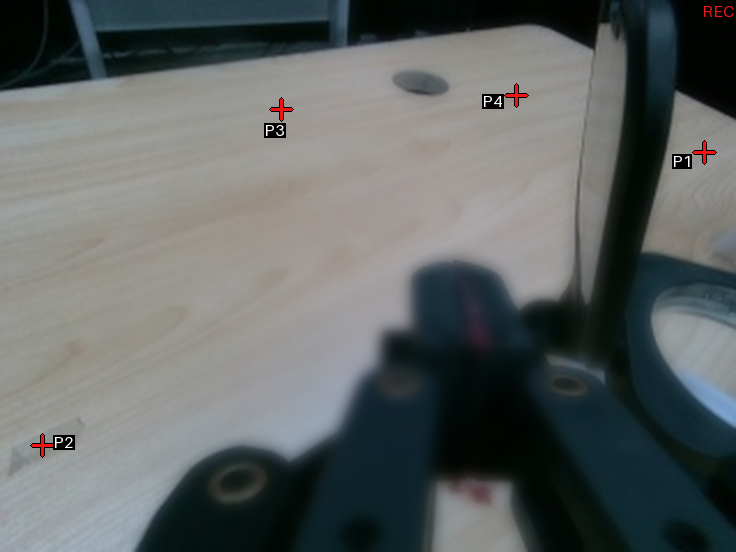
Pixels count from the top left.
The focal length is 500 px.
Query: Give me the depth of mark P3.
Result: 37 centimetres
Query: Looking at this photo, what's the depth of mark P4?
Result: 43 centimetres
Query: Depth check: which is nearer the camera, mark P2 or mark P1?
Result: mark P2
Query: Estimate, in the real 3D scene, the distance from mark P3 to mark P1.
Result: 34 centimetres
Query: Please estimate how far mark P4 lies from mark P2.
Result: 41 centimetres
